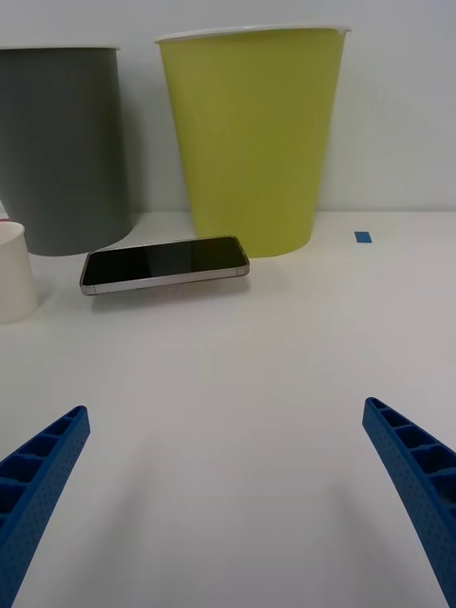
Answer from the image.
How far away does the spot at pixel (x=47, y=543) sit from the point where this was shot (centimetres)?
18.9 centimeters

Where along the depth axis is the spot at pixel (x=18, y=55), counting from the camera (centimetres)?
35.4 centimeters

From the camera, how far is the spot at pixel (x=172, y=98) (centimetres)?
39.6 centimeters

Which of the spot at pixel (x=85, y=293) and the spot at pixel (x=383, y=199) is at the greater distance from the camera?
the spot at pixel (x=383, y=199)

